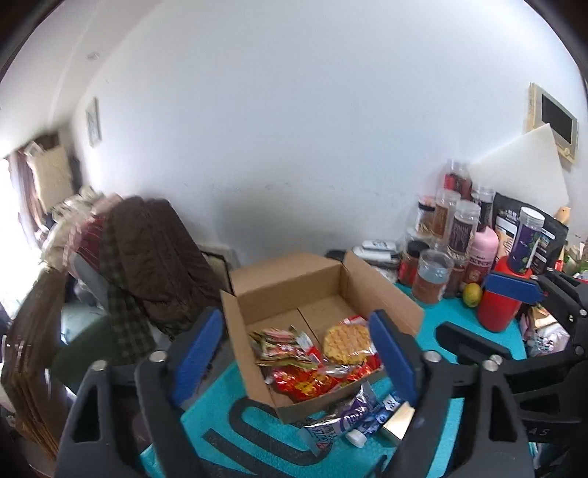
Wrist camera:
**Question:** Distance of point (432, 112) from the lens, in mm?
**Answer:** I'd estimate 403 millimetres.

**Question:** Distance from camera to point (203, 174) minus distance to point (332, 320): what is it, in mm?
**Answer:** Just about 368 millimetres.

**Question:** From the camera's point of view, which is nearer: point (330, 178) or point (428, 140)?
**Answer:** Point (428, 140).

**Question:** Compute the depth of point (379, 105) in camera coordinates. (Unit: mm)
**Answer:** It's about 457 millimetres away.

**Question:** Please give distance of point (203, 174) from point (332, 320). (Unit: mm)
**Answer:** My estimate is 723 millimetres.

**Question:** Please tell me the depth of point (368, 201) as seen from the camera. (Unit: mm)
**Answer:** About 603 millimetres.

